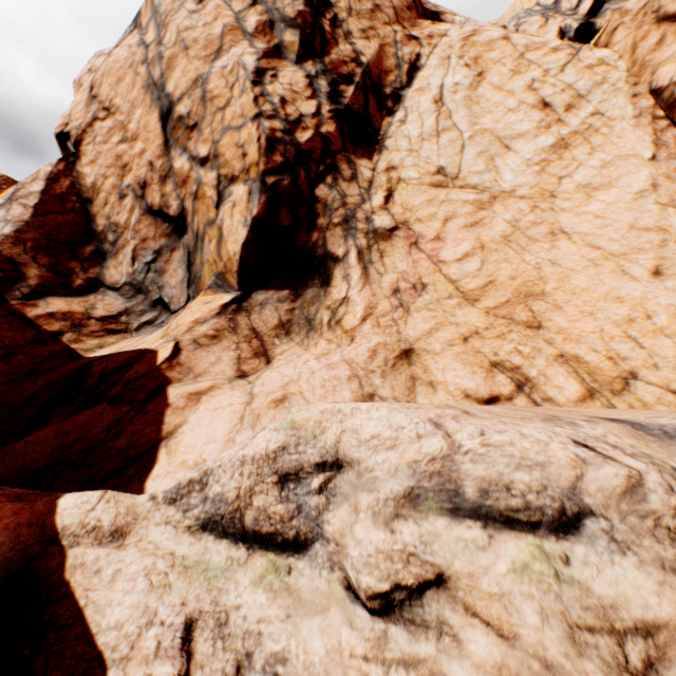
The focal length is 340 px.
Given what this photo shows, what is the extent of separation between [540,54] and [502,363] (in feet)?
43.2

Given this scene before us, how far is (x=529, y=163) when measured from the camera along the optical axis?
37.3ft

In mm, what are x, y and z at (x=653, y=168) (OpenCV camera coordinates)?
(9117, -4902, 9773)

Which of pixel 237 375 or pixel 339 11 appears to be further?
pixel 339 11

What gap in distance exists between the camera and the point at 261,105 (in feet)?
36.4

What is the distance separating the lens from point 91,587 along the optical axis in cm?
373

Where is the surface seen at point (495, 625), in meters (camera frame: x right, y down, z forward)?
(1.21, 2.20, 2.58)

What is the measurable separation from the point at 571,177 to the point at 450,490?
37.9ft

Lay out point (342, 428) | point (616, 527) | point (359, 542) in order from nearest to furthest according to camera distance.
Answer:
point (616, 527) → point (359, 542) → point (342, 428)

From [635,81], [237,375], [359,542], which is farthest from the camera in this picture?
[635,81]

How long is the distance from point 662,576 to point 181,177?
601 inches

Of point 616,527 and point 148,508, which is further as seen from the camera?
point 148,508

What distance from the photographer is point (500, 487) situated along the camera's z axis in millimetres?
2967

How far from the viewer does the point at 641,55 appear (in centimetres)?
1308

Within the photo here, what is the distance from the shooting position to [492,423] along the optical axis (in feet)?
12.2

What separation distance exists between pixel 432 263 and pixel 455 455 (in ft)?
24.5

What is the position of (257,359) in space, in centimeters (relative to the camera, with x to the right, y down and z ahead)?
(-222, 60, 930)

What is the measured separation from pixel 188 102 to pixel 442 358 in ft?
43.2

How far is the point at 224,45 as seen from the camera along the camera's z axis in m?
12.4

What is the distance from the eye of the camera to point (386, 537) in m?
3.26

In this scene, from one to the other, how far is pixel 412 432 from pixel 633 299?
7411 millimetres

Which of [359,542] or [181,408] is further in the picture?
[181,408]

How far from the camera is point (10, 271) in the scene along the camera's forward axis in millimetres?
11836
